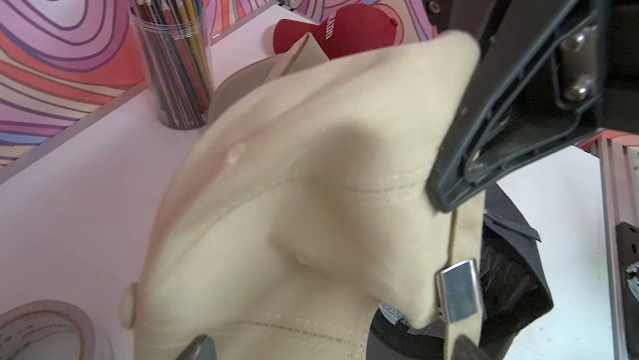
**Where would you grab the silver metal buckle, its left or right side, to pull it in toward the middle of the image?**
left

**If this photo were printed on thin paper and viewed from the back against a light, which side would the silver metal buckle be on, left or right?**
left

